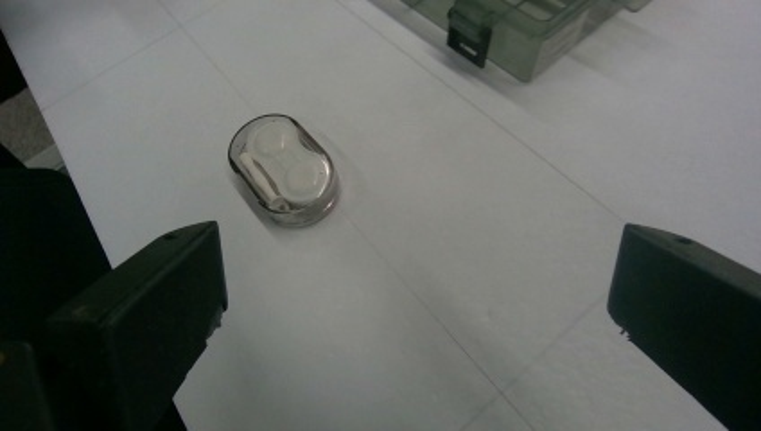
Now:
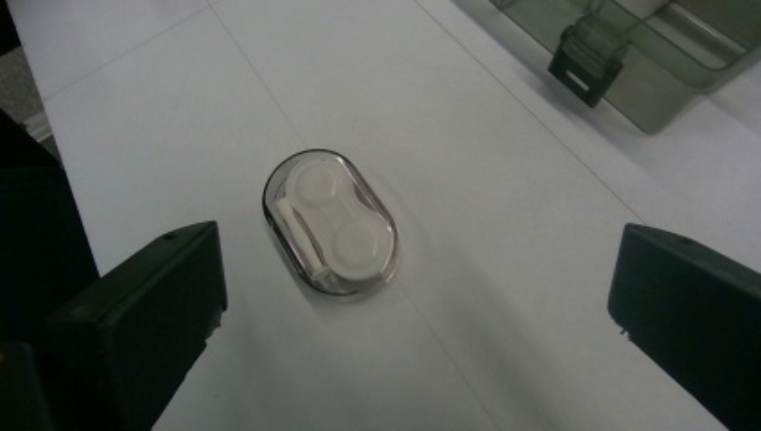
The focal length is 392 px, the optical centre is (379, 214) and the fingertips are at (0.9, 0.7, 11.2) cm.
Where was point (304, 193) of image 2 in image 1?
[261, 146]
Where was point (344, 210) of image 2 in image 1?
[292, 155]
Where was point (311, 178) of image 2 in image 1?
[265, 135]
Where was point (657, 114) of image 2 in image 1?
[526, 65]
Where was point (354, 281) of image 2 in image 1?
[302, 204]
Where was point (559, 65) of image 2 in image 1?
[454, 40]
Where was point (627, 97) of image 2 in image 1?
[504, 56]
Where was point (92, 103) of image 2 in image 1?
[85, 108]
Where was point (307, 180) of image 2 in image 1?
[263, 137]
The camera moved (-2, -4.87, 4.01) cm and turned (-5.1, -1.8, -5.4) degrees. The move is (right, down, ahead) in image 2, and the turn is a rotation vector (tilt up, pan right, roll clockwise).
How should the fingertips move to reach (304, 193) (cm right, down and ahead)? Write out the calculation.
In image 1: (261, 146)
Lens distortion: small
Without the rotation = (261, 146) rotated by (5.1, 1.8, 5.4) degrees = (281, 100)
Disparity in y = 100 - 193 = -93 px
Pixels from centre = 100 - 214 = -114 px
Depth = (focal length * move down - pixels from centre * move ahead) / disparity = (392 * (-4.87) - (-114) * 4.01) / (-93) = (-1909.04 - (-457.14)) / (-93) = -1451.9 / (-93) = 15.6 cm
Right of the camera = (x - centre x) * depth / focal length = (304 - 379) * 15.6 / 392 = -3.0 cm
Down from the camera = (y - centre y) * depth / focal length = (193 - 214) * 15.6 / 392 = -0.8 cm
From the fingertips = (right, down, depth) - fingertips = (-3.0, -0.8, 15.6) - (0.9, 0.7, 11.2) = (-3.9, -1.5, 4.4) cm
Between the fingers? no
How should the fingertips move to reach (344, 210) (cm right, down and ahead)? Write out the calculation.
In image 1: (292, 155)
Lens distortion: small
Without the rotation = (292, 155) rotated by (5.1, 1.8, 5.4) degrees = (311, 112)
Disparity in y = 112 - 210 = -98 px
Pixels from centre = 112 - 214 = -102 px
Depth = (focal length * move down - pixels from centre * move ahead) / disparity = (392 * (-4.87) - (-102) * 4.01) / (-98) = (-1909.04 - (-409.02)) / (-98) = -1500.02 / (-98) = 15.3 cm
Right of the camera = (x - centre x) * depth / focal length = (344 - 379) * 15.3 / 392 = -1.4 cm
Down from the camera = (y - centre y) * depth / focal length = (210 - 214) * 15.3 / 392 = -0.2 cm
From the fingertips = (right, down, depth) - fingertips = (-1.4, -0.2, 15.3) - (0.9, 0.7, 11.2) = (-2.3, -0.9, 4.1) cm
Between the fingers? no
